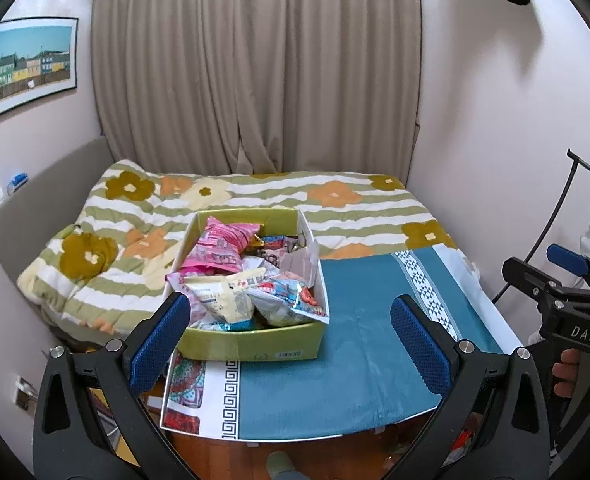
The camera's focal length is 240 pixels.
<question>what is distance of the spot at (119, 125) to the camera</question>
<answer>~1073 mm</answer>
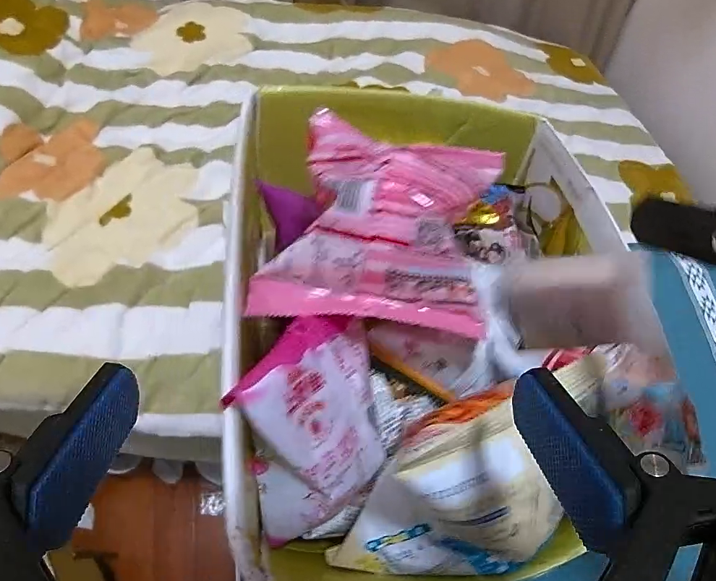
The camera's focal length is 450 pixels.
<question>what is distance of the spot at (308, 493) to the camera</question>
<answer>~187 mm</answer>
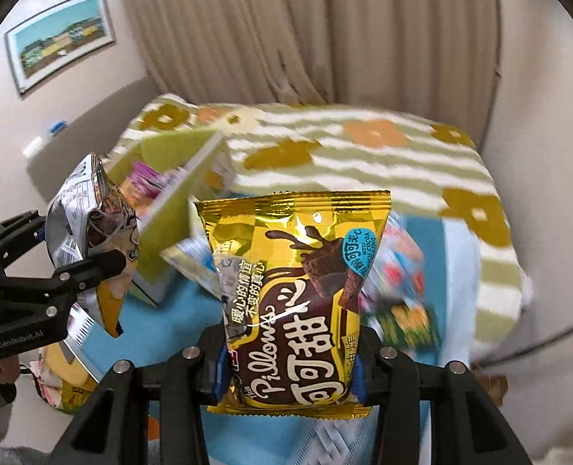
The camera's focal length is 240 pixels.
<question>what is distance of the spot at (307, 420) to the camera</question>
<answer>~203 mm</answer>
